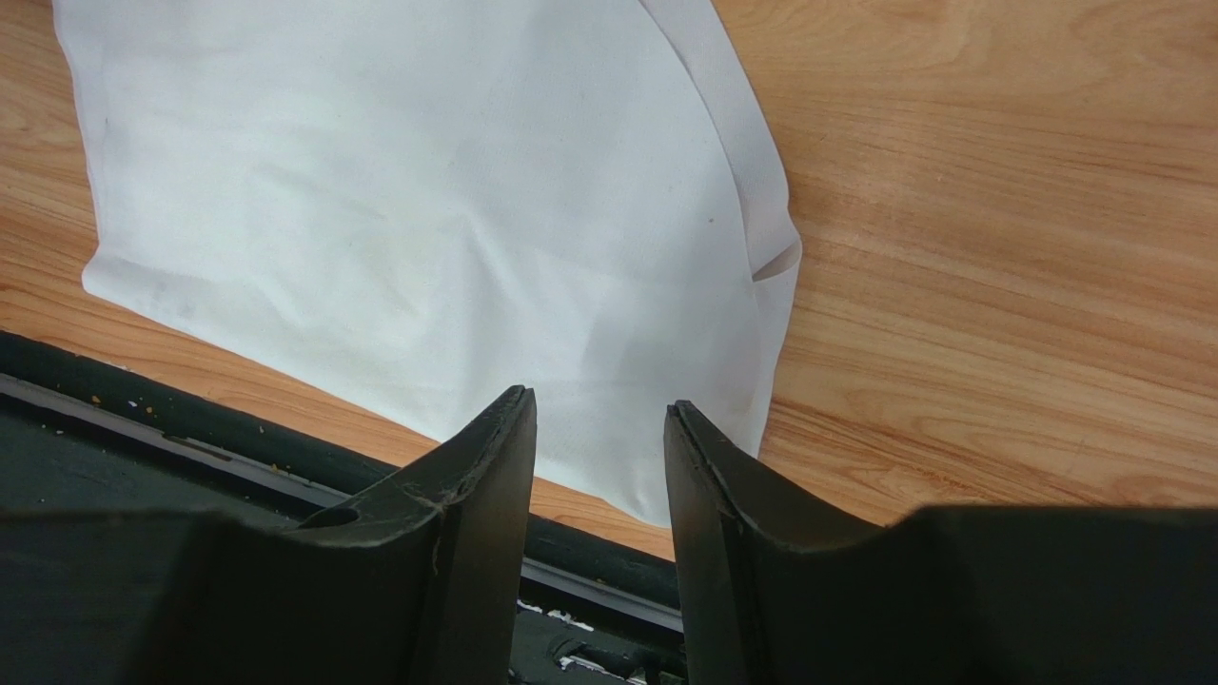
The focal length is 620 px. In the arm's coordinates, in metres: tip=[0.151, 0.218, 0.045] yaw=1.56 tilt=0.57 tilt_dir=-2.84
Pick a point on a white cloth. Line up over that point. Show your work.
White cloth: pixel (442, 193)
Spot straight below the gripper: (622, 359)
Error right in the picture ≈ -0.052 m
Error up in the picture ≈ 0.048 m
Picture right, in the arm's axes = (cos(yaw), sin(yaw)) = (cos(1.56), sin(1.56)) = (0.011, 1.000)
Picture up, in the arm's axes = (-sin(yaw), cos(yaw)) = (-1.000, 0.011)
Move = error right × picture right + error up × picture up = -0.052 × (0.011, 1.000) + 0.048 × (-1.000, 0.011) = (-0.049, -0.051) m
Target = tip + move = (0.151, 0.218) + (-0.049, -0.051) = (0.102, 0.167) m
Length of the move = √((-0.049)² + (-0.051)²) = 0.071 m
Lined up to begin with (within 0.02 m)? 0.071 ≥ 0.02, so no
